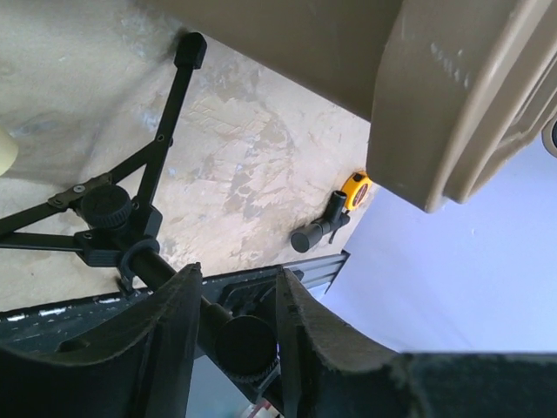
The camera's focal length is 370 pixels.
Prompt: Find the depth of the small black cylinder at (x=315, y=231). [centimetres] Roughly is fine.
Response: Approximately 51 centimetres.

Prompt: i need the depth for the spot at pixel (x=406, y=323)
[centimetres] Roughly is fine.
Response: Approximately 72 centimetres.

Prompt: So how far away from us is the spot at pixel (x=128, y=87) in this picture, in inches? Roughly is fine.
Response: Approximately 8 inches.

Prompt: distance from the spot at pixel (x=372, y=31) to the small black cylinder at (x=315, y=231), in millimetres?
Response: Approximately 421 millimetres.

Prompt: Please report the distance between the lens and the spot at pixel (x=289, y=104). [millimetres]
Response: Approximately 338 millimetres.

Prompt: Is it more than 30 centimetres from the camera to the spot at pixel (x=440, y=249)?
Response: Yep.

